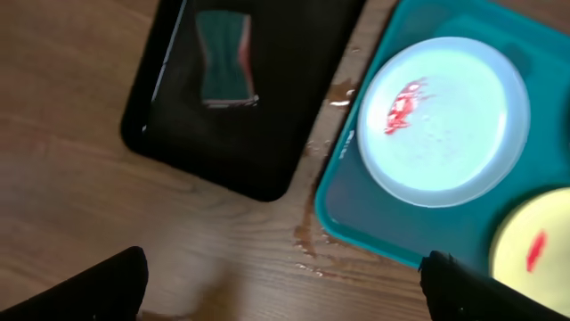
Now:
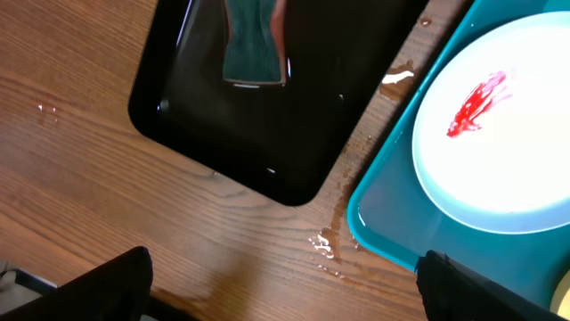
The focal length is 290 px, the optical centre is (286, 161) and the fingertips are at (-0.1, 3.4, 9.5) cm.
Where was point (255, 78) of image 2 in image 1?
[229, 97]
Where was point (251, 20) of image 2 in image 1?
[222, 53]
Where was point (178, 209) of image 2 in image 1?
[164, 226]
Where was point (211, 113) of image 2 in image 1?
[191, 132]
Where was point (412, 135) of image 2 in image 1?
[359, 134]
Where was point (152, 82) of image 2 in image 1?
[140, 110]
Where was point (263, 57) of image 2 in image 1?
[234, 80]
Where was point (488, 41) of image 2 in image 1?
[405, 57]
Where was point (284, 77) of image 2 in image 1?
[252, 96]
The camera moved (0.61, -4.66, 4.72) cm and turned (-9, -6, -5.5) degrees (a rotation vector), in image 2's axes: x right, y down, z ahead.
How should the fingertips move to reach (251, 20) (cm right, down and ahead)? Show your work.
In image 1: (222, 53)
Lens distortion: small
Without the rotation = (222, 53) rotated by (9, 6, 5.5) degrees = (263, -5)
Disparity in y = -5 − 20 = -25 px
Pixels from centre = -5 − 161 = -166 px
Depth = (focal length × move down − pixels from centre × move ahead) / disparity = (290 × (-4.66) − (-166) × 4.72) / (-25) = (-1351.4 − (-783.52)) / (-25) = -567.88 / (-25) = 22.7 cm
Right of the camera = (x − centre x) × depth / focal length = (251 − 286) × 22.7 / 290 = -2.7 cm
Down from the camera = (y − centre y) × depth / focal length = (20 − 161) × 22.7 / 290 = -11.0 cm
From the fingertips = (right, down, depth) − fingertips = (-2.7, -11.0, 22.7) − (-0.1, 3.4, 9.5) = (-2.6, -14.4, 13.2) cm
If I closed now, would that point be between the fingertips? no
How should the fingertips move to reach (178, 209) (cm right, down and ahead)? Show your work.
In image 1: (164, 226)
Lens distortion: small
Without the rotation = (164, 226) rotated by (9, 6, 5.5) degrees = (197, 168)
Disparity in y = 168 − 209 = -41 px
Pixels from centre = 168 − 161 = 7 px
Depth = (focal length × move down − pixels from centre × move ahead) / disparity = (290 × (-4.66) − 7 × 4.72) / (-41) = (-1351.4 − 33.04) / (-41) = -1384.44 / (-41) = 33.8 cm
Right of the camera = (x − centre x) × depth / focal length = (178 − 286) × 33.8 / 290 = -12.6 cm
Down from the camera = (y − centre y) × depth / focal length = (209 − 161) × 33.8 / 290 = 5.6 cm
From the fingertips = (right, down, depth) − fingertips = (-12.6, 5.6, 33.8) − (-0.1, 3.4, 9.5) = (-12.5, 2.2, 24.3) cm
If I closed now, would that point be between the fingertips? no
